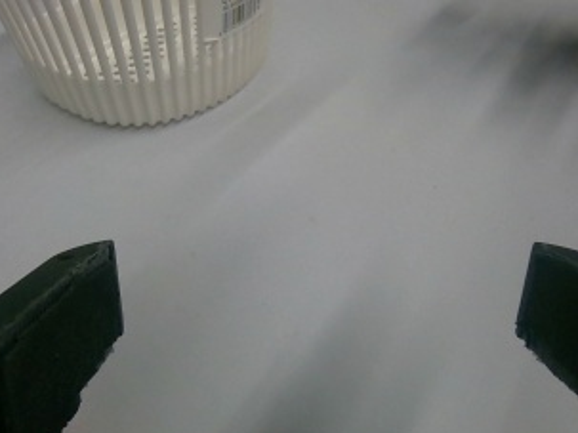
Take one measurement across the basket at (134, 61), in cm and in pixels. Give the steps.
Real size: about 13.0 cm
Opposite edges: (23, 62), (262, 62)
Size in the image = 262 - 23 = 239 px
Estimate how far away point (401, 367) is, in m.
0.17
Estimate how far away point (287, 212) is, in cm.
20.6
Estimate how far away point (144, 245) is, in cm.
18.8
